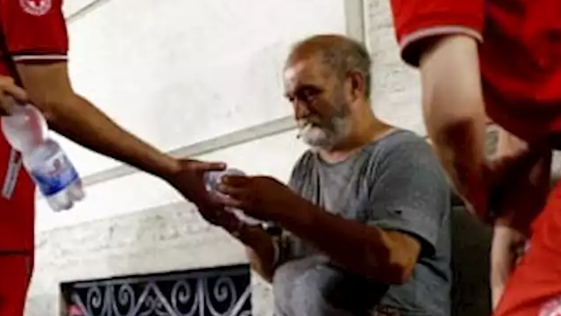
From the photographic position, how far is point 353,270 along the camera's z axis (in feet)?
8.54

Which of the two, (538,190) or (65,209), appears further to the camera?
(65,209)

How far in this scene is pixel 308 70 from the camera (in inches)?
113

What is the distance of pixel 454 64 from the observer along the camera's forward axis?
1.58 metres

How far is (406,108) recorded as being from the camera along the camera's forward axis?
319cm

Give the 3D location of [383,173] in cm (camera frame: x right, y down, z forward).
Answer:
(23, 3, 273)

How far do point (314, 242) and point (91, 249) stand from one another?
2460 millimetres

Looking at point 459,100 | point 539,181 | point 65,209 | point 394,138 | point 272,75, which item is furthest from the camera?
point 272,75

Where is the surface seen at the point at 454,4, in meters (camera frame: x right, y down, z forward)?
(0.23, -0.20, 1.59)

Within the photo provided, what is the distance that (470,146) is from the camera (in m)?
1.65

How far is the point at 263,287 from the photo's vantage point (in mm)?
3687

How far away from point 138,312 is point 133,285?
0.11m

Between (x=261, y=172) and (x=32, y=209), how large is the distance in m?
1.35

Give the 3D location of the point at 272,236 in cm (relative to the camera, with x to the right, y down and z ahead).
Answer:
(-2, 19, 295)

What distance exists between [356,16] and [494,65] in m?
1.69

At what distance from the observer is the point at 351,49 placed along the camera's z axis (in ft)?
9.52

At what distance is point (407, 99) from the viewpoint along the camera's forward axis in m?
3.19

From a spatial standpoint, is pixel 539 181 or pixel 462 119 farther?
pixel 539 181

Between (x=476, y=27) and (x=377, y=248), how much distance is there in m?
1.01

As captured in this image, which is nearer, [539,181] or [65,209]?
[539,181]

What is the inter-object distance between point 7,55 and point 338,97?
0.81 metres

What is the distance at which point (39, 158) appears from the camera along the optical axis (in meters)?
2.31

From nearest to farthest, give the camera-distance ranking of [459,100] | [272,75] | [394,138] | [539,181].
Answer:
[459,100], [539,181], [394,138], [272,75]
